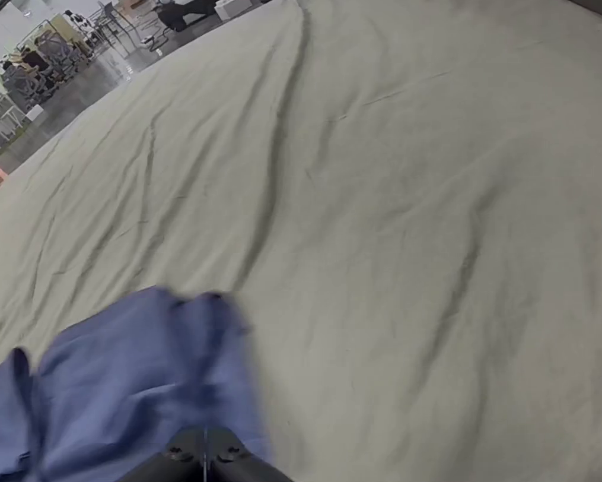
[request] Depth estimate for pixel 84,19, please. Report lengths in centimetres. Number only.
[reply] 479.0
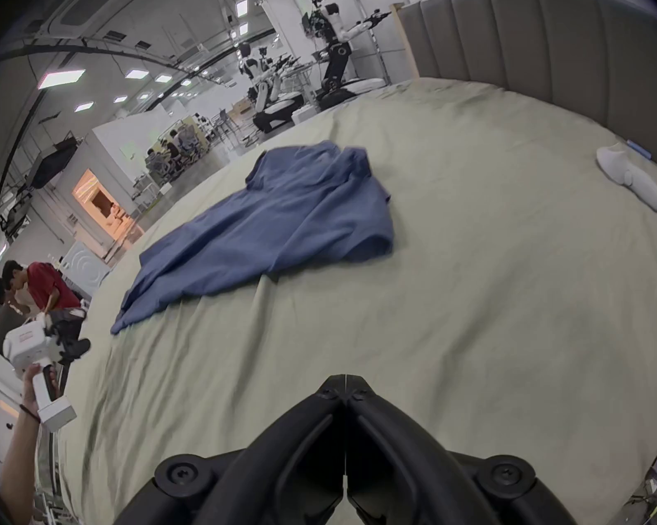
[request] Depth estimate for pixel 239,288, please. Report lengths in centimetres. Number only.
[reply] 28.1
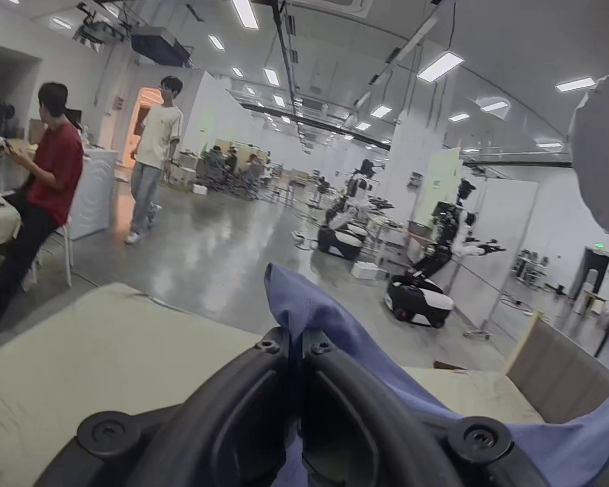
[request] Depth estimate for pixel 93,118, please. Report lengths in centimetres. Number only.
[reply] 496.3
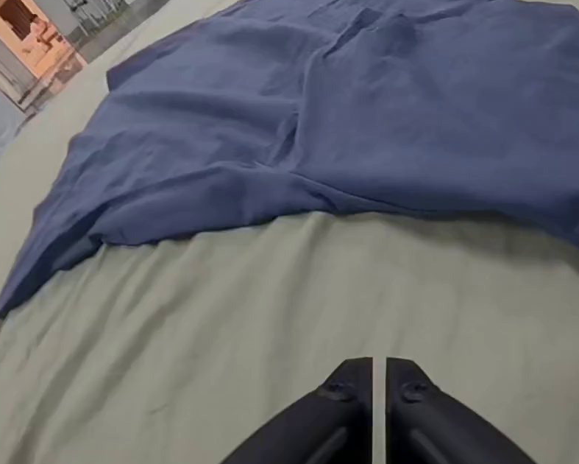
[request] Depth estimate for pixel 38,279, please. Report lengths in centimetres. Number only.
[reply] 40.0
